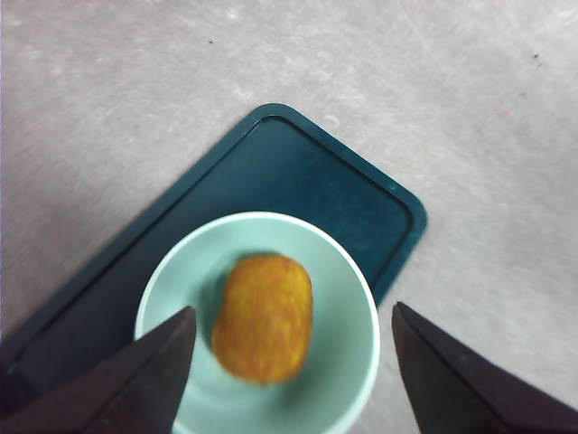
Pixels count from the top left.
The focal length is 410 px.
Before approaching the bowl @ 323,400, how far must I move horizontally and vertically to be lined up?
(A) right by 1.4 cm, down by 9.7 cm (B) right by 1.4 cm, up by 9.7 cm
(A) right by 1.4 cm, down by 9.7 cm
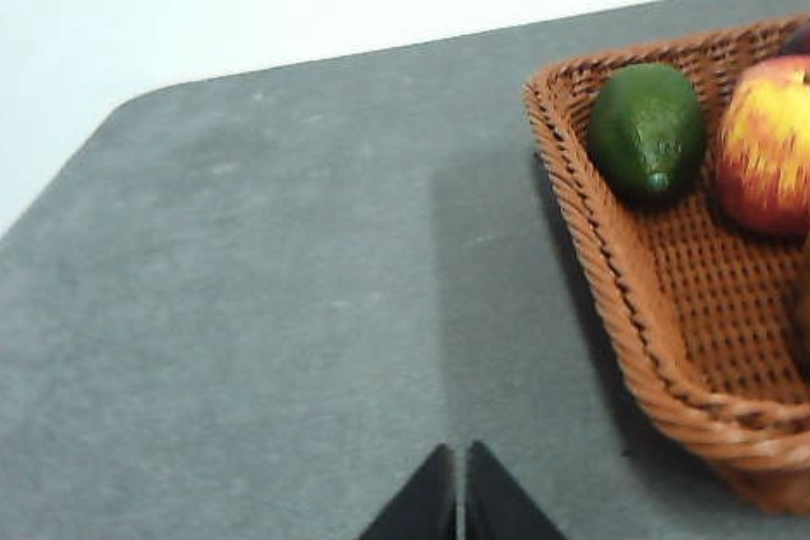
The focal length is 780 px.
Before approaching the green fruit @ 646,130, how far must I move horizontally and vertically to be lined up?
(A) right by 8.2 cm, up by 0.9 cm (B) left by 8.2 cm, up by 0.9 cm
(A) right by 8.2 cm, up by 0.9 cm
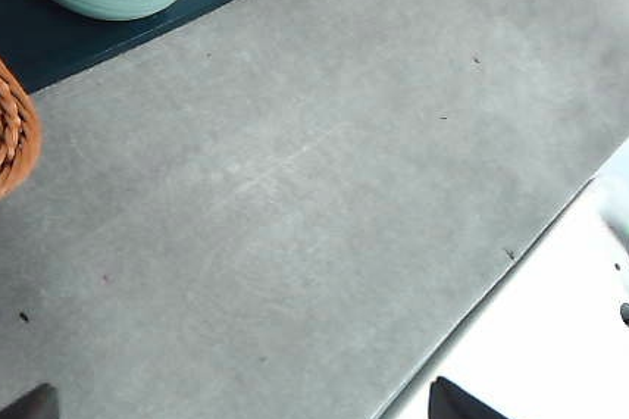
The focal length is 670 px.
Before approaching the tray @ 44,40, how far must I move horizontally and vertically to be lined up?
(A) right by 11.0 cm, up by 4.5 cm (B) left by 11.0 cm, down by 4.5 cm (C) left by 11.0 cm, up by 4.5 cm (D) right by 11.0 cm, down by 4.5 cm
(C) left by 11.0 cm, up by 4.5 cm
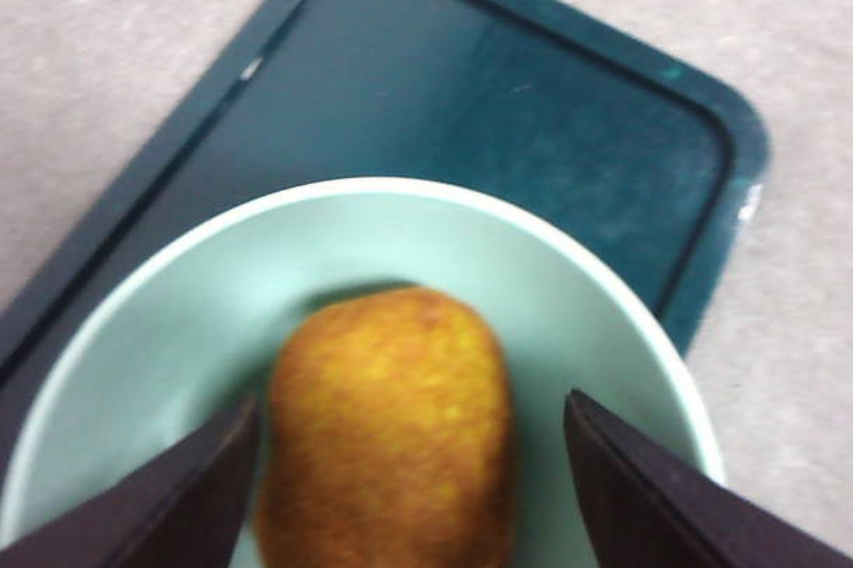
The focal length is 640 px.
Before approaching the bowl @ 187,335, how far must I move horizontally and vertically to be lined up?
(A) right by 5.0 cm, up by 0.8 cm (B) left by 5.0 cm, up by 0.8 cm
(B) left by 5.0 cm, up by 0.8 cm
